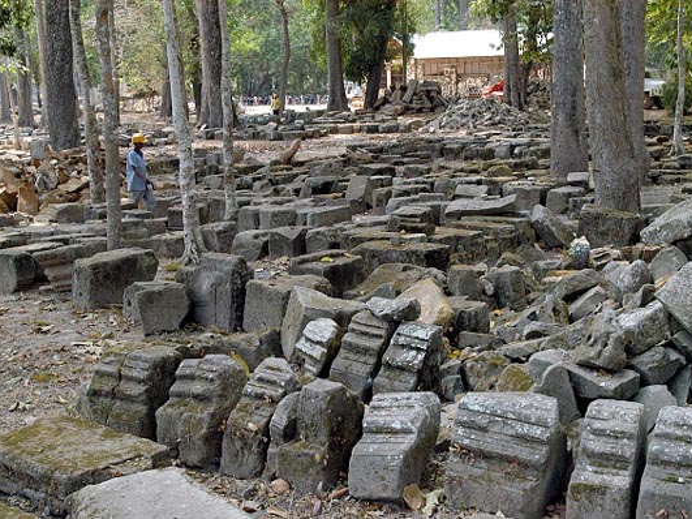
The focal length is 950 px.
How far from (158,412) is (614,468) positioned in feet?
8.80

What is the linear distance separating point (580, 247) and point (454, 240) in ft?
5.30

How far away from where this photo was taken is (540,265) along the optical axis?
355 inches

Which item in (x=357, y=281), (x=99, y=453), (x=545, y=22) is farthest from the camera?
(x=545, y=22)

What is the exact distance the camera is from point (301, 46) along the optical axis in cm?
6278

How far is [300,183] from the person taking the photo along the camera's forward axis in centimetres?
1653

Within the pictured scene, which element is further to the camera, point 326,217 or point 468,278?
point 326,217

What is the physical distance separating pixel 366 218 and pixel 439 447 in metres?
7.35

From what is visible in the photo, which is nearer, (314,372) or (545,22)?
(314,372)

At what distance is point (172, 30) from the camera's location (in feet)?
32.4

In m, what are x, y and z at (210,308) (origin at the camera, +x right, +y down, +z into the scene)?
(-1.22, 0.44, 8.50)

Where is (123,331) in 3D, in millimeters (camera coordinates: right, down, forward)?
(-1988, 645, 8454)

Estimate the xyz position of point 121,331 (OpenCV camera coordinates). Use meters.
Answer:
(-2.00, 0.65, 8.45)

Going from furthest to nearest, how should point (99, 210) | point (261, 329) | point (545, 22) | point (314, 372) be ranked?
point (545, 22)
point (99, 210)
point (261, 329)
point (314, 372)

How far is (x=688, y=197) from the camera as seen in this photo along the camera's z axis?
11.4 metres

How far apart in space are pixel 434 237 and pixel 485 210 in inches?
68.6

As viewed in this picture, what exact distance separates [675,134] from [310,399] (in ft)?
49.1

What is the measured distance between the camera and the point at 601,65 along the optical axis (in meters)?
11.6

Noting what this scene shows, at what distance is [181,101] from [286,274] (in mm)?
2104

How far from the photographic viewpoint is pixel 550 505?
15.0ft

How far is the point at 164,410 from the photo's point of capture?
5.62m

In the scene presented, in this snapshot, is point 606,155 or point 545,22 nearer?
point 606,155

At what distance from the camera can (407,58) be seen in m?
42.3
